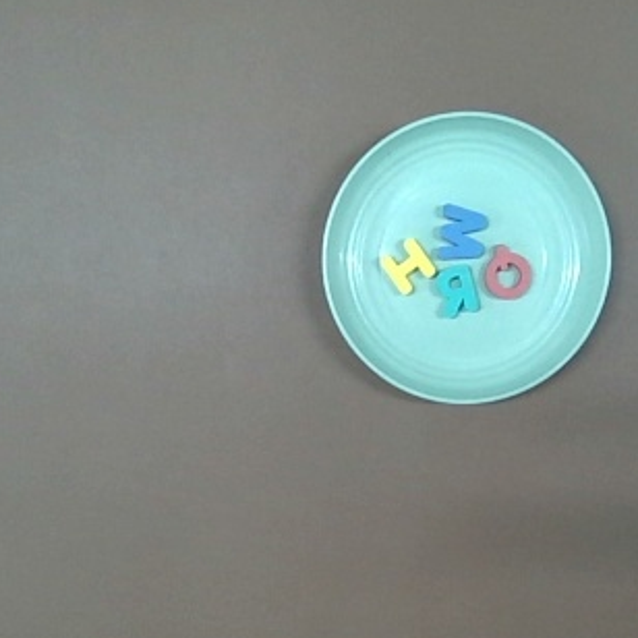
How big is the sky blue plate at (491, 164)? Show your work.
Actual span: about 19.9 cm
Edges: (467, 112), (467, 402)
Span in the image = 402 - 112 = 290 px
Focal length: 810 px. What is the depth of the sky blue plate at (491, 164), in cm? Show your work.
Depth = focal length * actual span / span in the image = 810 * 19.9 / 290 = 55.6 cm
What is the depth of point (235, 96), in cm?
57.1
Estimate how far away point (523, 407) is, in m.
0.594
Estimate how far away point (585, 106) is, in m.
0.567
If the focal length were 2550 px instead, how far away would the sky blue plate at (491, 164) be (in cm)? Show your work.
Depth = focal length * actual span / span in the image = 2550 * 19.9 / 290 = 175.0 cm
